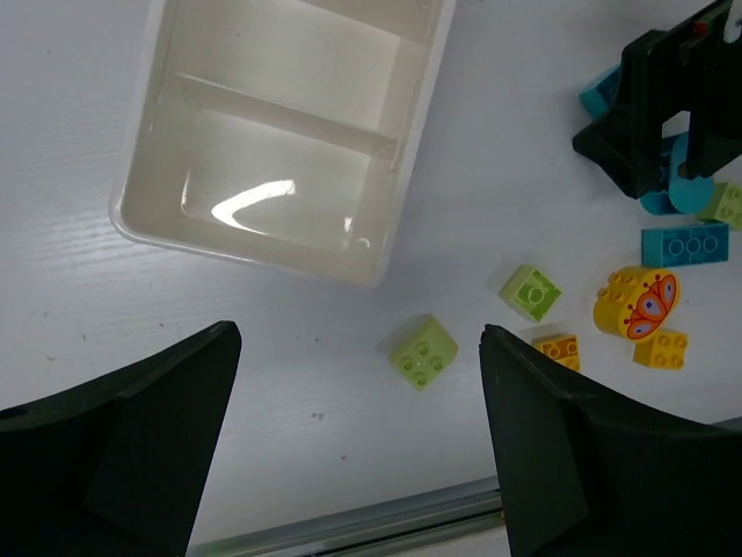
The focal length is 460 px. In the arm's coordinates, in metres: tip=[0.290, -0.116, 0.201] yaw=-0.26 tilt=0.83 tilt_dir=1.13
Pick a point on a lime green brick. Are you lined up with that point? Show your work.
Lime green brick: pixel (429, 351)
Going straight down, the gripper lands at: (315, 287)
Offset right in the picture: about 0.082 m
Offset up in the picture: about -0.047 m
Picture right, in the arm's axes = (cos(yaw), sin(yaw)) = (cos(-0.26), sin(-0.26)) = (0.966, -0.257)
Picture up, in the arm's axes = (-sin(yaw), cos(yaw)) = (0.257, 0.966)
Move = offset right * picture right + offset up * picture up = 0.082 * (0.966, -0.257) + (-0.047) * (0.257, 0.966) = (0.067, -0.066) m
Target = tip + move = (0.290, -0.116) + (0.067, -0.066) = (0.357, -0.182) m
Length of the move = sqrt(0.067^2 + (-0.066)^2) = 0.094 m
Lined up (within 0.02 m)? 0.094 >= 0.02, so no
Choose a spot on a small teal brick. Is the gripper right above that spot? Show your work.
Small teal brick: pixel (697, 244)
Going straight down, the gripper lands at: (315, 287)
Offset right in the picture: about 0.305 m
Offset up in the picture: about 0.032 m
Picture right, in the arm's axes = (cos(yaw), sin(yaw)) = (cos(-0.26), sin(-0.26)) = (0.966, -0.257)
Picture up, in the arm's axes = (-sin(yaw), cos(yaw)) = (0.257, 0.966)
Move = offset right * picture right + offset up * picture up = 0.305 * (0.966, -0.257) + 0.032 * (0.257, 0.966) = (0.303, -0.047) m
Target = tip + move = (0.290, -0.116) + (0.303, -0.047) = (0.593, -0.163) m
Length of the move = sqrt(0.303^2 + (-0.047)^2) = 0.307 m
Lined up (within 0.02 m)? 0.307 >= 0.02, so no
